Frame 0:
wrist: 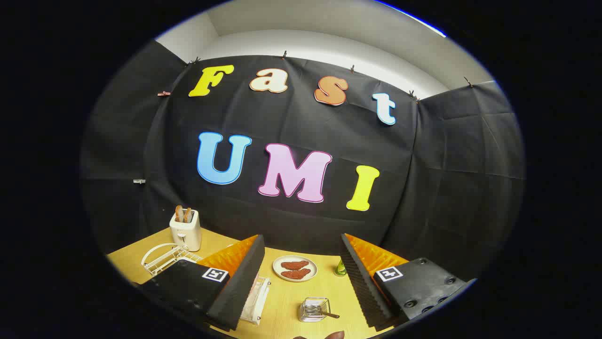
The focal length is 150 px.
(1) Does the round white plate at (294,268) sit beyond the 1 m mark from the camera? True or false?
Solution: False.
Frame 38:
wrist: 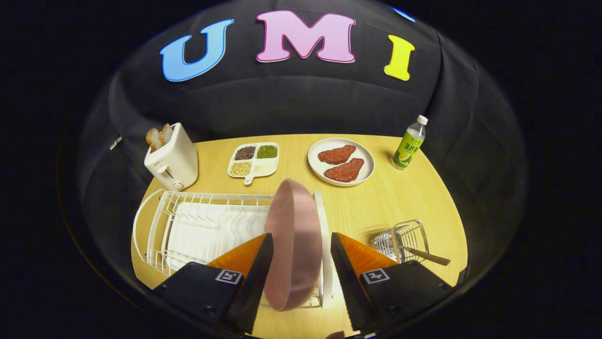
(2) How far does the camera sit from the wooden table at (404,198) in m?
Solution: 0.363 m.
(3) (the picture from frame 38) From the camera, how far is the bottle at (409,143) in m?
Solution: 0.364 m.
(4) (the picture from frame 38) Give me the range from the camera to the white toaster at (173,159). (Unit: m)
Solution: 0.279 m.
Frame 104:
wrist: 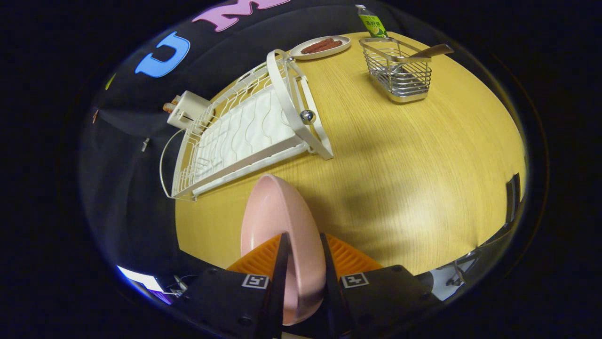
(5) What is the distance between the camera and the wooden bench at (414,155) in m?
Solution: 0.148 m.
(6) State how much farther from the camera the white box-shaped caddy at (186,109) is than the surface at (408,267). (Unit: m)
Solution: 0.233 m.
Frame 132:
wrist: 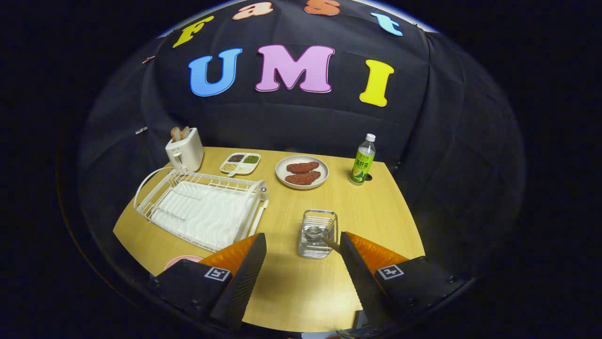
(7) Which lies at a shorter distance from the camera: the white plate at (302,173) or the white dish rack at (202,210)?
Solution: The white dish rack.
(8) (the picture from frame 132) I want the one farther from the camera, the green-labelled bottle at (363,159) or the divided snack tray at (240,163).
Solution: The divided snack tray.
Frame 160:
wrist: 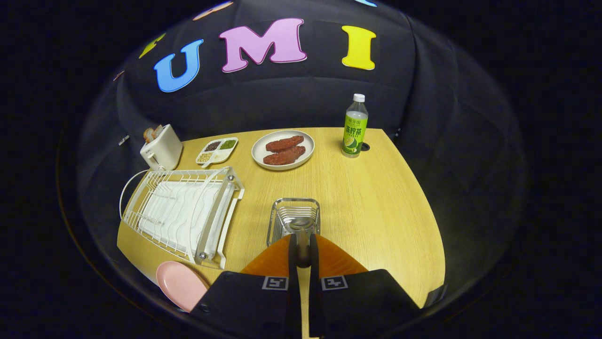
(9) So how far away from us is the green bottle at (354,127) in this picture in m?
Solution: 0.370 m.
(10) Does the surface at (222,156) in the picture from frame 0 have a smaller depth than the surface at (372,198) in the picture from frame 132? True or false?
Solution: False.
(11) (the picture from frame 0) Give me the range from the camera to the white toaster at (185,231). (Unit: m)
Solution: 0.431 m.
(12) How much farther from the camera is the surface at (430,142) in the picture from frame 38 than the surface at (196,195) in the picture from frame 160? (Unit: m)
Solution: 0.321 m.
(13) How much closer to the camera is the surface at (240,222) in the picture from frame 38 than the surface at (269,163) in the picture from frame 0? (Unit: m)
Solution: 0.463 m.
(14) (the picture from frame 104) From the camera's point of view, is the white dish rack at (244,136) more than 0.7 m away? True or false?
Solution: False.
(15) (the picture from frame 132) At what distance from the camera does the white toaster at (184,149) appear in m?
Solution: 0.446 m.
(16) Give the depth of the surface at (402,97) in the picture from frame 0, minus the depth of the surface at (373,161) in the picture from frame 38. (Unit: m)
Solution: 0.409 m.
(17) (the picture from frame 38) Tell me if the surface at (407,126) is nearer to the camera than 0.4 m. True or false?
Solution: False.
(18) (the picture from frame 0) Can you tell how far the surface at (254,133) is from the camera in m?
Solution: 0.737 m.
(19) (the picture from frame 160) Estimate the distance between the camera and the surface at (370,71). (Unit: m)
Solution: 0.469 m.
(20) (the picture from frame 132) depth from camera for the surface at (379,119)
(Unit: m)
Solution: 0.671 m.
